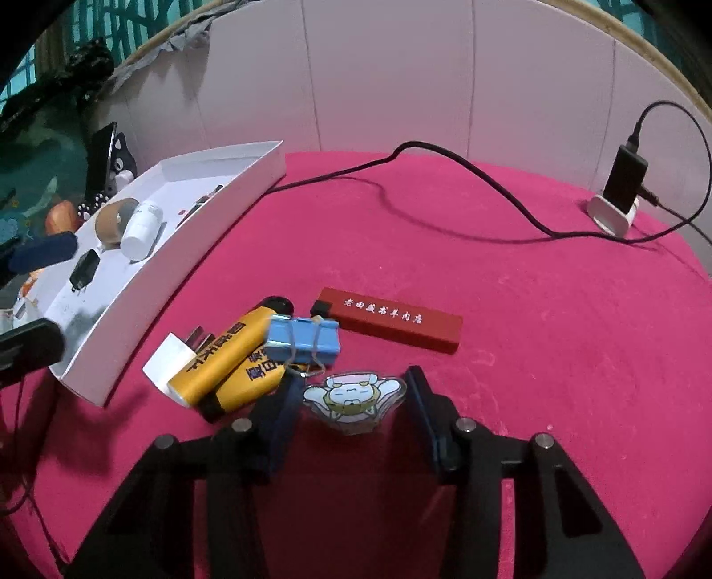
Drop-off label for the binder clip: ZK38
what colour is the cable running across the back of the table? Black
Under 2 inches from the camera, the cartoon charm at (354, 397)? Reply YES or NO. NO.
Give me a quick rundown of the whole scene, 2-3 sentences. A black two-fingered gripper is at a cartoon charm above a pink table surface. Near it are two yellow and black cylinders that look like batteries, a blue binder clip, a white plug and a red bar with white writing. A white tray with small items sits on the left, and a black cable runs across the back to a black block on the right.
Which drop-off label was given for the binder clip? The drop-off label for the binder clip is ZK38.
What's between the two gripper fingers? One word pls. Charm
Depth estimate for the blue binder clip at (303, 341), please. About 4.8 inches.
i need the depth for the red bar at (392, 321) Estimated at 5.3 inches.
